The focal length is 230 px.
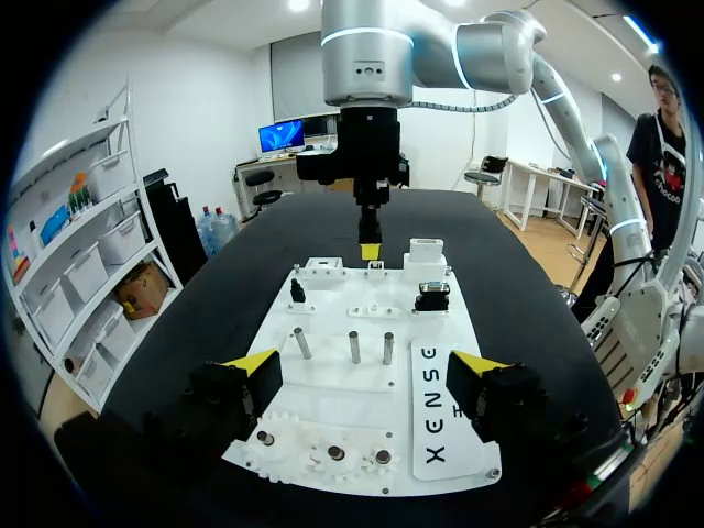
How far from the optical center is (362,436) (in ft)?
0.490

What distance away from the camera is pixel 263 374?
87mm

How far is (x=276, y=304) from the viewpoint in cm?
29.7

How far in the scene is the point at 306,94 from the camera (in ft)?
8.047

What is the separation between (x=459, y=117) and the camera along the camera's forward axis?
222.3 cm

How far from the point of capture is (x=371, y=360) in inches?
8.58

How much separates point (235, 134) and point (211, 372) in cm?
300.2

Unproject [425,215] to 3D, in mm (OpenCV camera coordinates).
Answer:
(159, -137, 566)

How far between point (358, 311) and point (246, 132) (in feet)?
9.988

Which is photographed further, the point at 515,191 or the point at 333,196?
the point at 515,191

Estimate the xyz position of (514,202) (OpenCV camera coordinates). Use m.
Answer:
(1.889, -0.824, 2.365)

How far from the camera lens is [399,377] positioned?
0.661 ft

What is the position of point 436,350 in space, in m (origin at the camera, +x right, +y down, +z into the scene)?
(0.077, 0.085, 0.224)

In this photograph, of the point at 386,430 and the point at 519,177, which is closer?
the point at 386,430

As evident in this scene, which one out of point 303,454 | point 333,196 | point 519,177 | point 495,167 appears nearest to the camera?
point 303,454

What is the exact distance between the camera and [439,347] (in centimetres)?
22.7

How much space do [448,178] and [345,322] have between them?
2.924 m

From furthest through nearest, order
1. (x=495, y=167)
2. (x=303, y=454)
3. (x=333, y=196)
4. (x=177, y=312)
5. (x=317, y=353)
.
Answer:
(x=495, y=167)
(x=333, y=196)
(x=177, y=312)
(x=317, y=353)
(x=303, y=454)

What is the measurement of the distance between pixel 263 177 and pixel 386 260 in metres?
2.154

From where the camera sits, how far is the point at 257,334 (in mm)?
250

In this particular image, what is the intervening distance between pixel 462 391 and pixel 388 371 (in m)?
0.130

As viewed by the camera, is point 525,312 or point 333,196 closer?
point 525,312

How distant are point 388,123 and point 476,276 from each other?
0.261 metres
